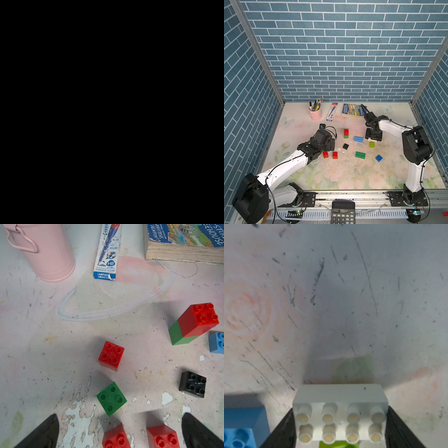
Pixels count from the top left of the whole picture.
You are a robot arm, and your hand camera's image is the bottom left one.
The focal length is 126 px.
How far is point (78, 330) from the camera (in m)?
0.245
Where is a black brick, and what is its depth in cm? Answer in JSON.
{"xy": [192, 384], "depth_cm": 20.3}
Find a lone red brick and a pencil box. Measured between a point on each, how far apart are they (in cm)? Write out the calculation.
Lone red brick: pixel (111, 355), depth ≈ 19.0 cm
Pencil box: pixel (108, 253), depth ≈ 28.6 cm
Gap across the image ≈ 21.1 cm
Depth gap = 28.6 − 19.0 = 9.6 cm
Total distance = √(gap across the image² + depth gap²) = √(21.1² + 9.6²) = 23.2 cm
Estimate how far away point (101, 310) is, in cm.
25.9
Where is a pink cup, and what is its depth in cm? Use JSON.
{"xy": [46, 253], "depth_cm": 22.2}
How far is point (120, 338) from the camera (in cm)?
24.3
